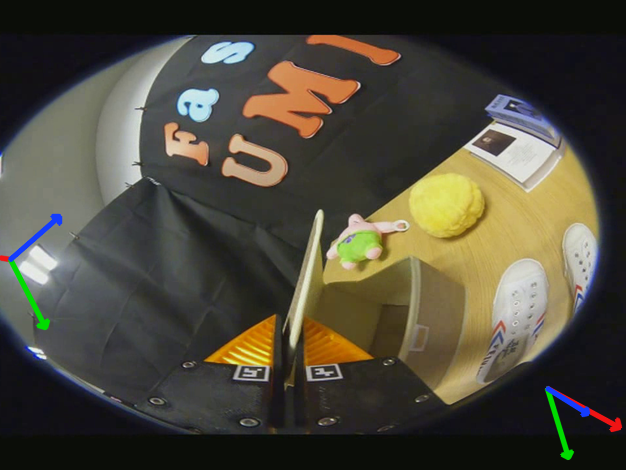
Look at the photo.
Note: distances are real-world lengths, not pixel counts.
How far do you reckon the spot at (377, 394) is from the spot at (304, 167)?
695 mm

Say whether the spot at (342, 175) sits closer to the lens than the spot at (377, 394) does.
Nope

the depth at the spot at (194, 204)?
862 mm

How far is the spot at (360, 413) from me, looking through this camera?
46 mm

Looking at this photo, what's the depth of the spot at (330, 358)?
88 mm

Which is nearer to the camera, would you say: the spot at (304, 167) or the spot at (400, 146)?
The spot at (400, 146)

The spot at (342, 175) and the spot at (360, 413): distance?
686 mm

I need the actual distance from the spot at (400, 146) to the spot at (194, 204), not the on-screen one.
920 mm

